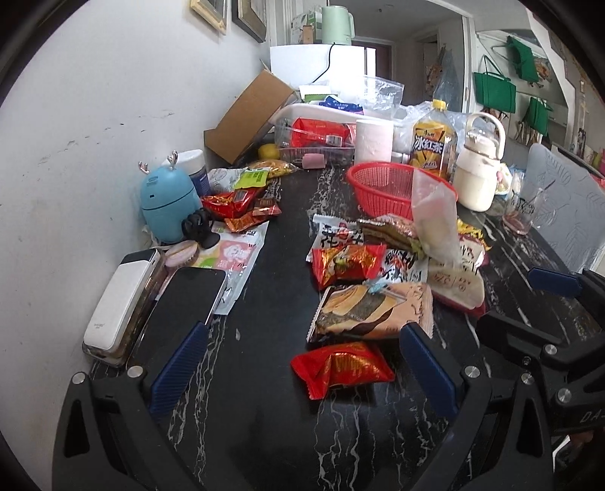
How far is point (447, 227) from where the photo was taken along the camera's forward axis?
17.3cm

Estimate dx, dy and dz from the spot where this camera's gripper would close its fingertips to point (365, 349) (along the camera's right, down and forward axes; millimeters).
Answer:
(46, 32, 20)

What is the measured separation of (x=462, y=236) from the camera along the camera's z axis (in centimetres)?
21.4

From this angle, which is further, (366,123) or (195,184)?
(366,123)

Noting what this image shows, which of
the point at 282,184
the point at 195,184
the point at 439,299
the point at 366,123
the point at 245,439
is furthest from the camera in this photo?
the point at 282,184

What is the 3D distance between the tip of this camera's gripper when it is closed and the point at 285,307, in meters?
0.091

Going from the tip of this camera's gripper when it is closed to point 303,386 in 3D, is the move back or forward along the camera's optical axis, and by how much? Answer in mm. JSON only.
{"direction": "forward", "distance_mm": 27}

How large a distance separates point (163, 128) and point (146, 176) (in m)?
0.135

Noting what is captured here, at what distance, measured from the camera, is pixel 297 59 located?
79.2cm

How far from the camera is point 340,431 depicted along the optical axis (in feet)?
0.420

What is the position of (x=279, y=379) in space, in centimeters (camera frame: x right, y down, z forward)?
(-1.7, 9.7, 16.2)

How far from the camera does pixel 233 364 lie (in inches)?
6.78

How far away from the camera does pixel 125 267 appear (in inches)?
8.68

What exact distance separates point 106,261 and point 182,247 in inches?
4.19

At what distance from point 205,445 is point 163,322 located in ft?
0.409

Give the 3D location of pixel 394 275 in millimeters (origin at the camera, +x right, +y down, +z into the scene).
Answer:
(84, 18, 197)

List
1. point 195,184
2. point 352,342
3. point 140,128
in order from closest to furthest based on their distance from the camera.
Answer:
point 352,342, point 140,128, point 195,184

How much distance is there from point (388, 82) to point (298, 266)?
0.742m

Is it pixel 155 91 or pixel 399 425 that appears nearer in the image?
pixel 399 425

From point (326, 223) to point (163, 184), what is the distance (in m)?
0.212

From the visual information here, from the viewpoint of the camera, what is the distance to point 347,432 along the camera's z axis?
0.127m

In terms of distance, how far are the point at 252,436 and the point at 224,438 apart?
2.2 cm

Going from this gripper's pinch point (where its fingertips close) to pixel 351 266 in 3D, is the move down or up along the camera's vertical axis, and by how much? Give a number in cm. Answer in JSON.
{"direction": "up", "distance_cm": 2.4}

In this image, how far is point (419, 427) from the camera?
0.394ft

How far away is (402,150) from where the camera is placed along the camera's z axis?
1.839ft

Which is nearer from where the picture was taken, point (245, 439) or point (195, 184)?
point (245, 439)

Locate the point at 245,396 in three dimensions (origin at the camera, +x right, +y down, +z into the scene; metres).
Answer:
(-0.043, 0.108, 0.151)
